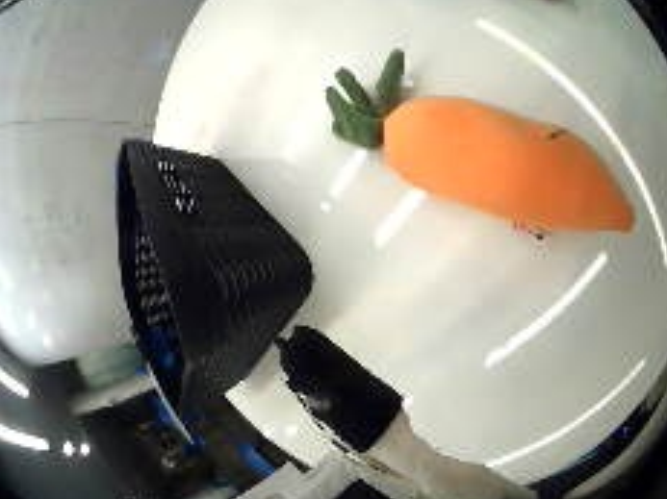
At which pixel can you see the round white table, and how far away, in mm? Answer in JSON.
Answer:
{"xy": [437, 324], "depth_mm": 159}

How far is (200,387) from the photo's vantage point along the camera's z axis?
0.15m

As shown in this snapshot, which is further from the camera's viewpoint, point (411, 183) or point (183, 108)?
point (183, 108)

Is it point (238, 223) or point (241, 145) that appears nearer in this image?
point (238, 223)

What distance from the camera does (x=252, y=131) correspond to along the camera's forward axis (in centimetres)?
23.1

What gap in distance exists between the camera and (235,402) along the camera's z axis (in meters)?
0.39

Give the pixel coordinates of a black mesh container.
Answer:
[206, 281]

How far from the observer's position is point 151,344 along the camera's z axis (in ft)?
1.04

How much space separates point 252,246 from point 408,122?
0.465 feet

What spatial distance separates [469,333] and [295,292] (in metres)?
0.15

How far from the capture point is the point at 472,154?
86 mm

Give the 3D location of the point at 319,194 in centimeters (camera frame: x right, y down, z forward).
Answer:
(-1.3, -5.0, 19.6)

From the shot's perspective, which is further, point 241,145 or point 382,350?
point 241,145

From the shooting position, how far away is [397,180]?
15.7cm

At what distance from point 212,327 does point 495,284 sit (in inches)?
7.27

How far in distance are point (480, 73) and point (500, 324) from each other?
17.9 centimetres

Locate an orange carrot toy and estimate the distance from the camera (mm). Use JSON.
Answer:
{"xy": [500, 160], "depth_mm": 78}

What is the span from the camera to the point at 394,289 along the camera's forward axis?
174 millimetres

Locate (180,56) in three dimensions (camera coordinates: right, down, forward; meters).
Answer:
(-0.388, -0.494, 0.341)

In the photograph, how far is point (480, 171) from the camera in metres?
0.09
